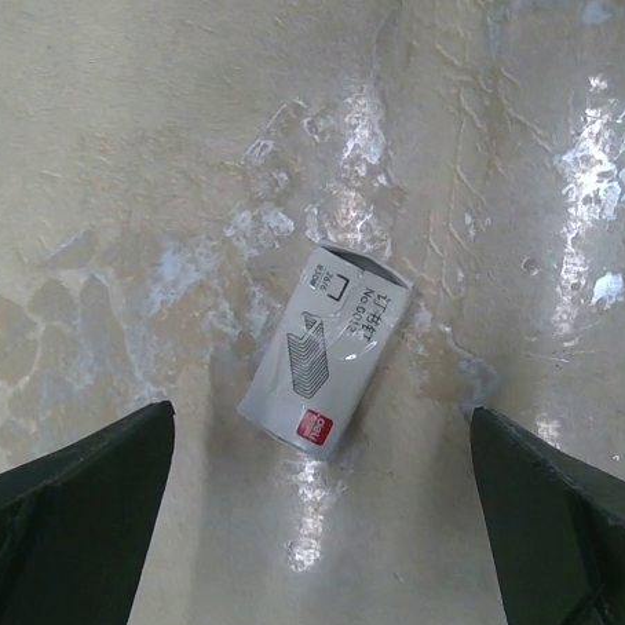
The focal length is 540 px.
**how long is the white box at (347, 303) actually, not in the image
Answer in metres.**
Roughly 0.057 m.

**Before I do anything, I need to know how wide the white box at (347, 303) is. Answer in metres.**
Probably around 0.029 m.

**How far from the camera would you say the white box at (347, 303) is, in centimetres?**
The camera is 14.7 cm from the white box at (347, 303).

